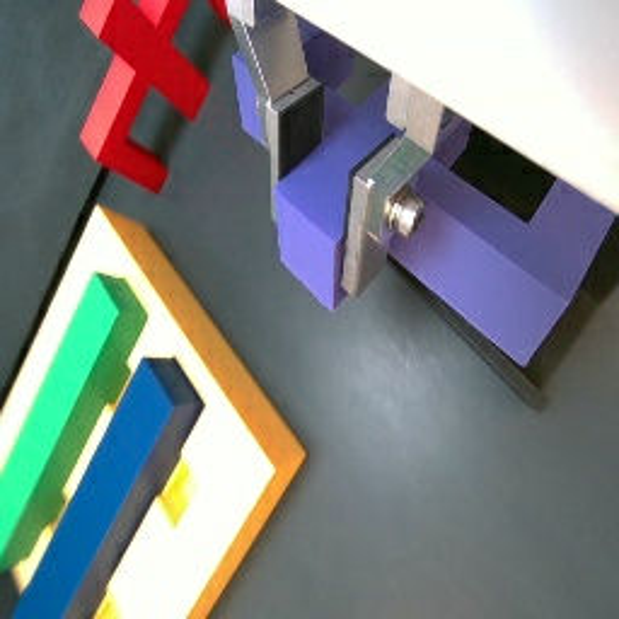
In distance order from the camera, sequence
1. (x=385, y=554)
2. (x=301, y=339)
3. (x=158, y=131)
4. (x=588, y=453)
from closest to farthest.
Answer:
(x=588, y=453) → (x=385, y=554) → (x=301, y=339) → (x=158, y=131)

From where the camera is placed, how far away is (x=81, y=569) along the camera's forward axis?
10.11 inches

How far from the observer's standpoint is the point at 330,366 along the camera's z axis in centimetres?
28.1

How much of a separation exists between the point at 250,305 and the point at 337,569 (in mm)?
163

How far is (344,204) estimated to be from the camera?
15.1 centimetres

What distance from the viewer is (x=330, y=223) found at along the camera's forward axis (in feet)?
0.483

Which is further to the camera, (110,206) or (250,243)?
(110,206)

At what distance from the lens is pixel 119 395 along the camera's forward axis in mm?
303

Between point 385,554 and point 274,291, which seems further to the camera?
point 274,291

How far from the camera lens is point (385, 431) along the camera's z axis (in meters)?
0.260

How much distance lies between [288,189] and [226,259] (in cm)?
18.3

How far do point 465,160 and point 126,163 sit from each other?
0.890 feet

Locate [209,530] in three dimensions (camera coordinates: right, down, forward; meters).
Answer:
(-0.062, 0.109, 0.249)

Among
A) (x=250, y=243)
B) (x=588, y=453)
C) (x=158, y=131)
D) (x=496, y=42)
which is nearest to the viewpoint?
(x=496, y=42)

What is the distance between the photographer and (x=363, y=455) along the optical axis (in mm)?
265

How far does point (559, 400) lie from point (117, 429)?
279 millimetres

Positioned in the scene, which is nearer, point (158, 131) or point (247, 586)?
point (247, 586)

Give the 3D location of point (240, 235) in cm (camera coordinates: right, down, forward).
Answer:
(-5.2, -4.9, 32.2)

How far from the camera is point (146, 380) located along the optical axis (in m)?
0.245

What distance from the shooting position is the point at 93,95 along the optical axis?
0.369m

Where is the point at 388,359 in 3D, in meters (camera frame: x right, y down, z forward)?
(0.060, 0.025, 0.264)

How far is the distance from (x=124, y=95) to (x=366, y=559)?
0.318 m

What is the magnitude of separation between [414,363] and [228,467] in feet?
0.440
